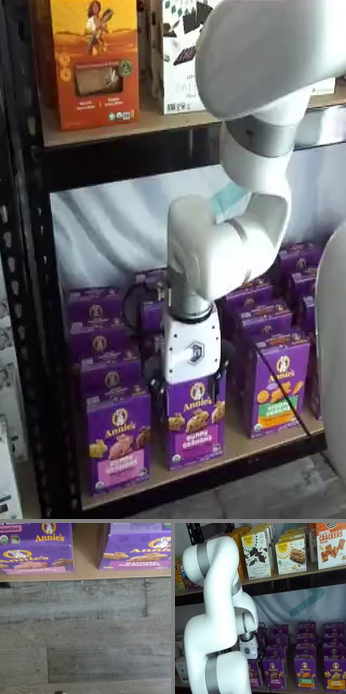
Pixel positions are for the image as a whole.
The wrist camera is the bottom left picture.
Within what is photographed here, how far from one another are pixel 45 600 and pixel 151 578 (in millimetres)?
255

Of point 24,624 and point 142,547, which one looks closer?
point 142,547

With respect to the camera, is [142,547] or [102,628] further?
[102,628]

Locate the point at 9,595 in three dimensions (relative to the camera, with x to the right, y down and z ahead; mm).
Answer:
(-180, -30, 509)

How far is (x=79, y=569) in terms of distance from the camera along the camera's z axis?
441 mm

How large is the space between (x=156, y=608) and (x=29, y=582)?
305mm

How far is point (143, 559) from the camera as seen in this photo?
1.142 ft

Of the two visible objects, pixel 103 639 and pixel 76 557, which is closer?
pixel 76 557

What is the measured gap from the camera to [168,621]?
0.507 m

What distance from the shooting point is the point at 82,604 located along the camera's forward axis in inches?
20.00

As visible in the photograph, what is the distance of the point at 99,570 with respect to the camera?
1.447 ft

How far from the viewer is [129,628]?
0.506 meters

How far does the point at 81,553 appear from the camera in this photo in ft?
1.448

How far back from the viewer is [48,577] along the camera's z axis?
17.23 inches

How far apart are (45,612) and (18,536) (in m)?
0.286

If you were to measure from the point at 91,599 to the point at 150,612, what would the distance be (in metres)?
0.140

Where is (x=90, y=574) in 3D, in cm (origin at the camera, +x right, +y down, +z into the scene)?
(1.1, -7.0, 44.1)
